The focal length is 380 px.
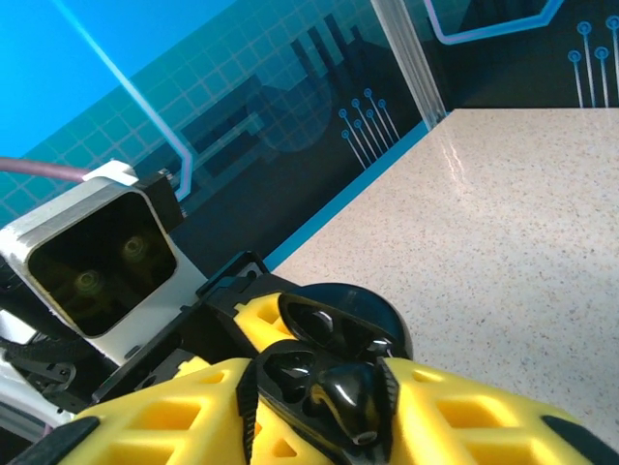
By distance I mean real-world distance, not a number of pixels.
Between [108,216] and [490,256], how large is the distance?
46.8 centimetres

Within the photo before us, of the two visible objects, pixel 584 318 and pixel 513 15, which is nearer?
pixel 584 318

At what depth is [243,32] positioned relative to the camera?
666mm

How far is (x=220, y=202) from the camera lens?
2.417 ft

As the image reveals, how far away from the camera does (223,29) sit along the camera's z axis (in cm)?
65.1

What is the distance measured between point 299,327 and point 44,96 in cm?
64.7

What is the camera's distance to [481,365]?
0.388 meters

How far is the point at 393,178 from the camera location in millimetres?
752

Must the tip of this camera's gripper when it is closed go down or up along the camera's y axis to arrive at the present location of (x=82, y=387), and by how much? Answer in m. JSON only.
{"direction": "down", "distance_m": 0.060}

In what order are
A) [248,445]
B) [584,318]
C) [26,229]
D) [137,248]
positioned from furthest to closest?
[584,318]
[137,248]
[26,229]
[248,445]

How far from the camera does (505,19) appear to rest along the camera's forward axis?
2.003 feet

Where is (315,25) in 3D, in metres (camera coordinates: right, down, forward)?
(0.009, -0.402, 0.718)

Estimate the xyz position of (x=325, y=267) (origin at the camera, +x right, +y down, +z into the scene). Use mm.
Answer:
(25, 54, 655)

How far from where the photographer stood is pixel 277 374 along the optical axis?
11.4cm

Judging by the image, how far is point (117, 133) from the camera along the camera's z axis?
62.6 cm

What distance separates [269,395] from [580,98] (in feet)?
2.330

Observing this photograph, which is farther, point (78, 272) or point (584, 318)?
point (584, 318)

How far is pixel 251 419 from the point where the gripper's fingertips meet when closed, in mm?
19

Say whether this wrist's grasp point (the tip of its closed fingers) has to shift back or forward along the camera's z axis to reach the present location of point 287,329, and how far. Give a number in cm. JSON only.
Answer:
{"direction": "forward", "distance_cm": 3.4}

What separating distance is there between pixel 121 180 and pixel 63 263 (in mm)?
49

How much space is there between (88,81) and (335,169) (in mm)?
477

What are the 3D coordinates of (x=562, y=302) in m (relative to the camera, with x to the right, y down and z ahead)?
(0.262, 0.069, 0.390)

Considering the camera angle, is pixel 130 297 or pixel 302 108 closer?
pixel 130 297

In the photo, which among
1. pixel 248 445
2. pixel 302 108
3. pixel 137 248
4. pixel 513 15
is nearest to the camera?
pixel 248 445

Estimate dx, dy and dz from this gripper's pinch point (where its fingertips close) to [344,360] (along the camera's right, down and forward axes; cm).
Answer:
(0.9, 0.2, 1.8)

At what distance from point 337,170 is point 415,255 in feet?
1.105

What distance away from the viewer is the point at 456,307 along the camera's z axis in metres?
0.455
